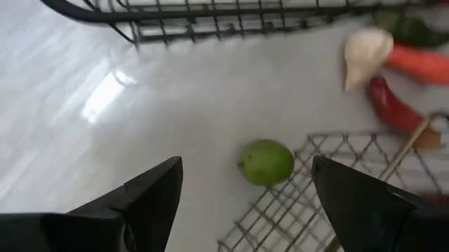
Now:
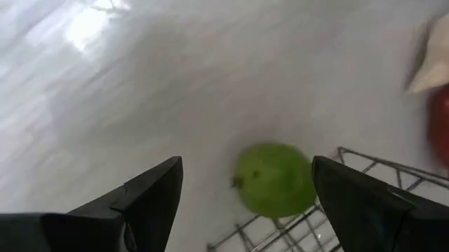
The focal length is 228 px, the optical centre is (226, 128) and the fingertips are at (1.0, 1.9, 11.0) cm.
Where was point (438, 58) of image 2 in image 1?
[351, 65]
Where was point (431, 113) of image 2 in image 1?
[371, 98]
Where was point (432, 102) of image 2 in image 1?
[368, 91]
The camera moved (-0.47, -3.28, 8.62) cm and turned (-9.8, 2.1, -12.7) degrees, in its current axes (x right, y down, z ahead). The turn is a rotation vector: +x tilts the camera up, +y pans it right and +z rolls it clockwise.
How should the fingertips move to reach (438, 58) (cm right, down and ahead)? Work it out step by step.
Match in image 1: (351, 65)
Lens distortion: small
With the camera's turn undone = (351, 65) rotated by (9.8, -2.1, 12.7) degrees = (362, 53)
Disparity in x = 362 - 438 = -76 px
Pixels from centre = 362 - 226 = 136 px
Depth = (focal length × move right - pixels from centre × move ahead) / disparity = (228 × (-0.47) - 136 × 8.62) / (-76) = (-107.16 - 1172.32) / (-76) = -1279.48 / (-76) = 16.8 cm
Right of the camera ≈ 15.8 cm
Down from the camera ≈ -5.2 cm
Offset = (right, down, depth) - fingertips = (15.8, -5.2, 16.8) - (1.0, 1.9, 11.0) = (14.8, -7.1, 5.8) cm
Is that point where the fingertips would close? no
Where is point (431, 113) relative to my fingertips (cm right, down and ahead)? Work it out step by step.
Match in image 1: (371, 98)
Lens distortion: small
With the camera's turn undone = (371, 98) rotated by (9.8, -2.1, 12.7) degrees = (370, 91)
Disparity in x = 370 - 431 = -61 px
Pixels from centre = 370 - 226 = 144 px
Depth = (focal length × move right - pixels from centre × move ahead) / disparity = (228 × (-0.47) - 144 × 8.62) / (-61) = (-107.16 - 1241.28) / (-61) = -1348.44 / (-61) = 22.1 cm
Right of the camera ≈ 20.1 cm
Down from the camera ≈ -1.4 cm
Offset = (right, down, depth) - fingertips = (20.1, -1.4, 22.1) - (1.0, 1.9, 11.0) = (19.1, -3.3, 11.1) cm
Is that point where the fingertips would close? no
